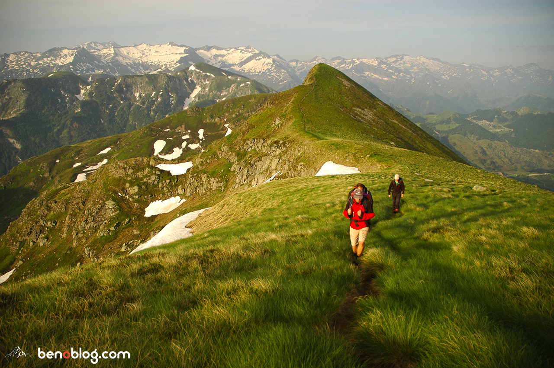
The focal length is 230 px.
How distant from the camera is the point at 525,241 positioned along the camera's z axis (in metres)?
6.48

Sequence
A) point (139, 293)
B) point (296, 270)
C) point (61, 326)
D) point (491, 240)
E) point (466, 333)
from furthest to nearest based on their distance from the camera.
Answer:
point (491, 240) → point (296, 270) → point (139, 293) → point (61, 326) → point (466, 333)

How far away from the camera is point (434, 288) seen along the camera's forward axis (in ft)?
14.0

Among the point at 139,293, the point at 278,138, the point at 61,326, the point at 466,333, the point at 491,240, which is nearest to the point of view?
the point at 466,333

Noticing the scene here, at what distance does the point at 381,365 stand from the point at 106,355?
358 centimetres

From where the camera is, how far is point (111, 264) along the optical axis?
7195 millimetres

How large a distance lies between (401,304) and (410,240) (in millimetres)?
5431

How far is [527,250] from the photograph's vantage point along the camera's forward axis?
589 centimetres

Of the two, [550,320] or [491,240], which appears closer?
[550,320]

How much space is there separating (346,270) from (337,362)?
3114 millimetres

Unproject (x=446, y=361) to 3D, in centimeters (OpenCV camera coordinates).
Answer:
(199, 210, 270)

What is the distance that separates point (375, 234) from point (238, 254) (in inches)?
242

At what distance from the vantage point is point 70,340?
3.02m

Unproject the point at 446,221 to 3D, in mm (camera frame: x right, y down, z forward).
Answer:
(7752, 1727, 10508)

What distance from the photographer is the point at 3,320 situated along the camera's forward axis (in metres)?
3.51

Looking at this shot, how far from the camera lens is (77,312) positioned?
398 centimetres

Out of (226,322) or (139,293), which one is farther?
(139,293)

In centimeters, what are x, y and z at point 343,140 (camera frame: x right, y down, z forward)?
(1502, -982, 5147)

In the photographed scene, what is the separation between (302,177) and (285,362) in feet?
107

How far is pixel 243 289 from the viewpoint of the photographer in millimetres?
4430

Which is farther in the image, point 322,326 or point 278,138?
point 278,138

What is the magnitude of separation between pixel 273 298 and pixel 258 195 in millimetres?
25426

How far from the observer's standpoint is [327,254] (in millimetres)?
6828
